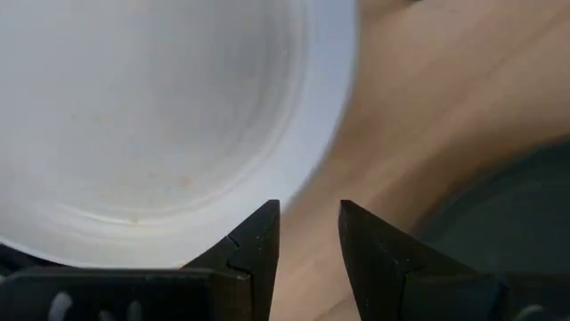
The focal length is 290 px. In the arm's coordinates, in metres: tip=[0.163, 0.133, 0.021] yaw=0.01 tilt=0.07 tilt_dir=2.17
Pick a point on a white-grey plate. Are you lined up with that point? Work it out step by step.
White-grey plate: at (134, 116)
Going straight down, the gripper lands at: (310, 181)
Offset right in the picture: about -0.084 m
Offset up in the picture: about 0.032 m
Picture right, in the arm's axes = (cos(yaw), sin(yaw)) = (cos(0.01), sin(0.01)) = (1.000, 0.010)
Picture up, in the arm's axes = (-sin(yaw), cos(yaw)) = (-0.010, 1.000)
Move = offset right * picture right + offset up * picture up = -0.084 * (1.000, 0.010) + 0.032 * (-0.010, 1.000) = (-0.084, 0.031) m
Goal = tip + move = (0.163, 0.133) + (-0.084, 0.031) = (0.079, 0.164) m
Length of the move = sqrt((-0.084)^2 + 0.031^2) = 0.090 m
Lined up (within 0.02 m)? 0.090 >= 0.02, so no
